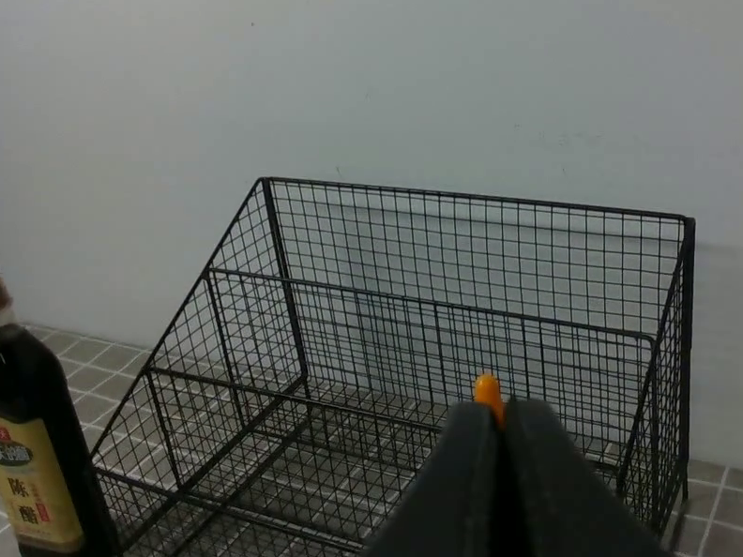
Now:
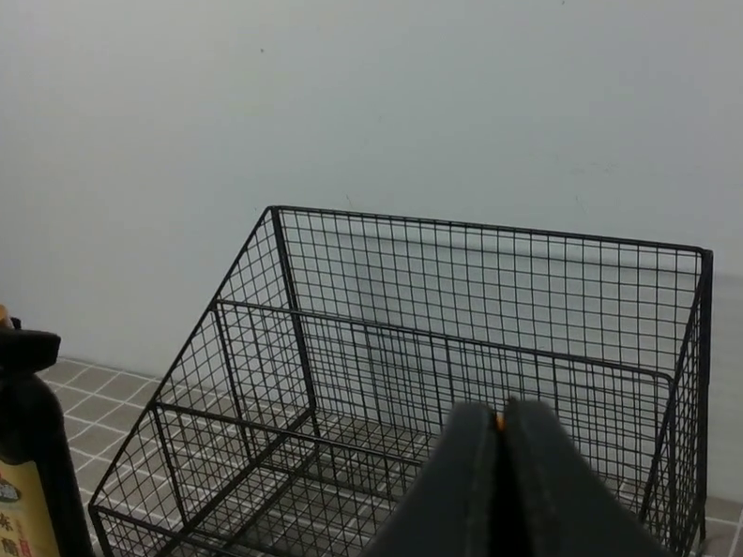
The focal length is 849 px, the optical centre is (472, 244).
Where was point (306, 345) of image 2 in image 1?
[297, 314]
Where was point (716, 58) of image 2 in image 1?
[699, 28]
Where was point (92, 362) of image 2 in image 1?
[85, 334]
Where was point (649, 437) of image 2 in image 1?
[632, 400]
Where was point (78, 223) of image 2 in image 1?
[70, 194]
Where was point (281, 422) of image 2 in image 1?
[274, 388]
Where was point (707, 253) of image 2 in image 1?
[690, 221]
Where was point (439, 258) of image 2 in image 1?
[428, 227]
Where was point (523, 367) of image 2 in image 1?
[511, 332]
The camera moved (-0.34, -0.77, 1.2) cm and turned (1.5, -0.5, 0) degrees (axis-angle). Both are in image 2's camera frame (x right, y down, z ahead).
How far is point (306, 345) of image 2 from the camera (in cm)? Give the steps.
Same point in image 1: (297, 314)
Lens distortion: small
With the camera's turn undone = (297, 314) rotated by (-1.5, 0.5, 0) degrees = (304, 336)
Shift in y = 336 - 345 = -9 px, too small to triangulate
Depth ~ 82.5 cm
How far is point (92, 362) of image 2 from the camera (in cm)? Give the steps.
Same point in image 1: (85, 334)
Lens distortion: small
With the camera's turn undone = (85, 334) rotated by (-1.5, 0.5, 0) degrees = (93, 356)
Shift in y = 356 - 362 = -6 px, too small to triangulate
Depth ~ 104.1 cm
